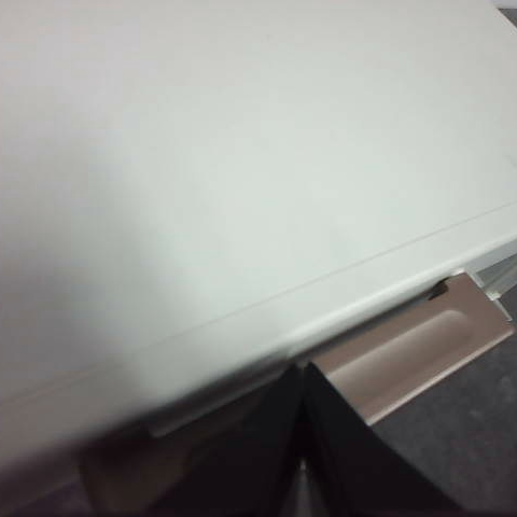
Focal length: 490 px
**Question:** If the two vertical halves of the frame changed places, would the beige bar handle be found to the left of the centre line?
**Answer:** yes

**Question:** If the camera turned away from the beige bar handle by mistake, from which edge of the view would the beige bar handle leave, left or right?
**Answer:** right

